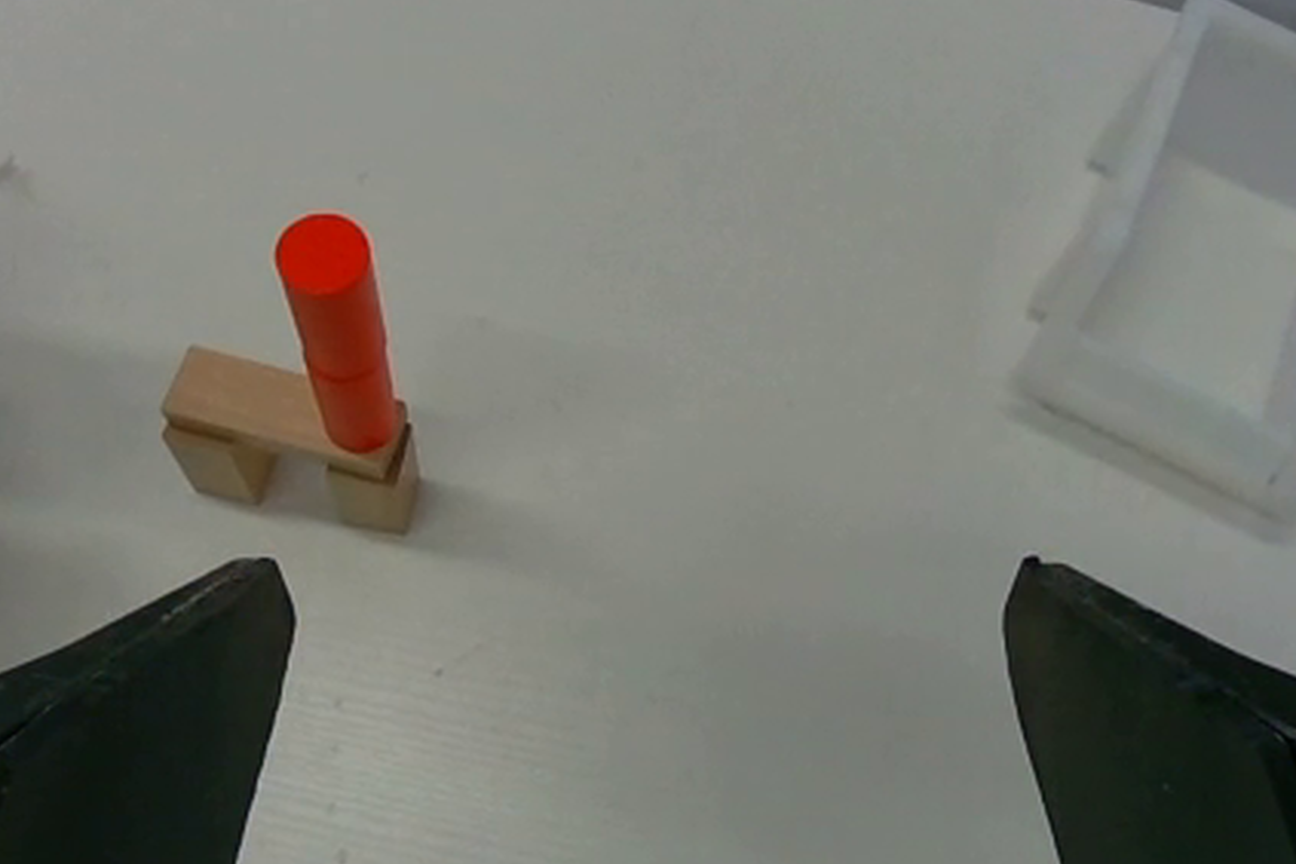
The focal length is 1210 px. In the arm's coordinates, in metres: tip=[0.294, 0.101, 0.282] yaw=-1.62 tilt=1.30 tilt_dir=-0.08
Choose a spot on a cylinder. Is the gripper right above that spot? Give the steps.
Cylinder: pixel (326, 268)
Spot straight below the gripper: (553, 840)
Gap right in the image ≈ -0.068 m
Gap up in the image ≈ 0.119 m
Image right, in the arm's axes = (cos(yaw), sin(yaw)) = (cos(-1.62), sin(-1.62)) = (-0.049, -0.999)
Image up, in the arm's axes = (-sin(yaw), cos(yaw)) = (0.999, -0.049)
Move = gap right * image right + gap up * image up = -0.068 * (-0.049, -0.999) + 0.119 * (0.999, -0.049) = (0.122, 0.062) m
Goal = tip + move = (0.294, 0.101) + (0.122, 0.062) = (0.416, 0.163) m
Distance to move = sqrt(0.122^2 + 0.062^2) = 0.137 m
Lined up (within 0.02 m)? 0.137 >= 0.02, so no
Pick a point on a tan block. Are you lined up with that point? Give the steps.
Tan block: pixel (225, 467)
Spot straight below the gripper: (553, 840)
Gap right in the image ≈ -0.118 m
Gap up in the image ≈ 0.115 m
Image right, in the arm's axes = (cos(yaw), sin(yaw)) = (cos(-1.62), sin(-1.62)) = (-0.049, -0.999)
Image up, in the arm's axes = (-sin(yaw), cos(yaw)) = (0.999, -0.049)
Move = gap right * image right + gap up * image up = -0.118 * (-0.049, -0.999) + 0.115 * (0.999, -0.049) = (0.121, 0.112) m
Goal = tip + move = (0.294, 0.101) + (0.121, 0.112) = (0.415, 0.213) m
Distance to move = sqrt(0.121^2 + 0.112^2) = 0.165 m
Lined up (within 0.02 m)? 0.165 >= 0.02, so no
